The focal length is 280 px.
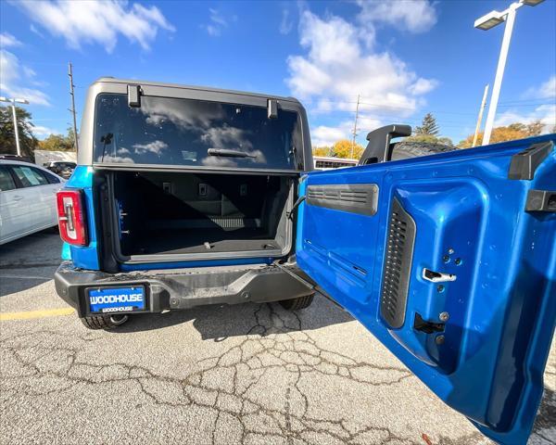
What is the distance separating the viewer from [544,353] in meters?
0.95

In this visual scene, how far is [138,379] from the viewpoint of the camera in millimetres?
2197

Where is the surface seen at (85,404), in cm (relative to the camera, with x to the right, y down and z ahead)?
(-133, 126, 194)

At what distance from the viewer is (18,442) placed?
166 cm

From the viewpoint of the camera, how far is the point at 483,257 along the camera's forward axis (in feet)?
3.22

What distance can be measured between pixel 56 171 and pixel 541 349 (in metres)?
27.8

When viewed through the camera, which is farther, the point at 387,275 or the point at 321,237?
the point at 321,237

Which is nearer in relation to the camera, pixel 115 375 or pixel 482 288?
pixel 482 288

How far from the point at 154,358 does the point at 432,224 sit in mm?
2453

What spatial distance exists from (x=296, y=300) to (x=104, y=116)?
2.51 m

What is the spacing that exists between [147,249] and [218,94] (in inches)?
64.8

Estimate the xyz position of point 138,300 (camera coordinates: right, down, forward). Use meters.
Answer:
(-1.05, 0.59, 2.11)

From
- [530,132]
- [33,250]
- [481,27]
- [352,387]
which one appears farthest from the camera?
[530,132]

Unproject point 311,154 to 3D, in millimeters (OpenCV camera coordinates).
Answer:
(341, -687, 2834)

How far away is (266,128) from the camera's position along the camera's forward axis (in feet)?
8.77

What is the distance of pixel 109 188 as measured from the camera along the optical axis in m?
2.29

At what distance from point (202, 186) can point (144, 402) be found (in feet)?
8.78

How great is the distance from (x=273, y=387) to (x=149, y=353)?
1.16 metres

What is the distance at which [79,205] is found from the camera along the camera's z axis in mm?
2084

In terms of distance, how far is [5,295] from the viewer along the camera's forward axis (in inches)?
141

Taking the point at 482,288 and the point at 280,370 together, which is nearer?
the point at 482,288

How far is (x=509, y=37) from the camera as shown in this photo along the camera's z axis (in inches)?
296

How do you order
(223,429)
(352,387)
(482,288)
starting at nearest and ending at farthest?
1. (482,288)
2. (223,429)
3. (352,387)
